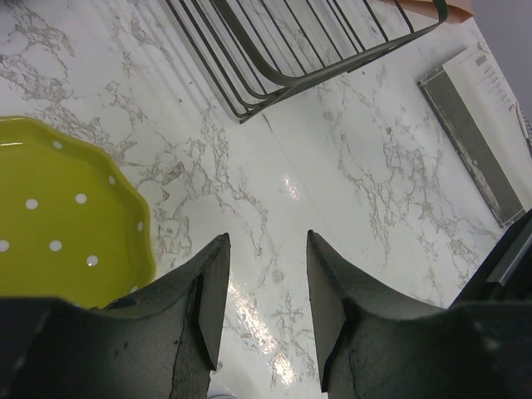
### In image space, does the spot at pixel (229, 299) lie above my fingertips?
no

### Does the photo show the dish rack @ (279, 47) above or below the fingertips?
above

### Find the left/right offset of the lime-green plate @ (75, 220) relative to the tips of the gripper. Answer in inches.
left 5.6 inches

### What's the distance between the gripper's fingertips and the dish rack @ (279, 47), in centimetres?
29.4 centimetres

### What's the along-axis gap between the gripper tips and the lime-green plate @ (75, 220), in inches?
2.3 inches

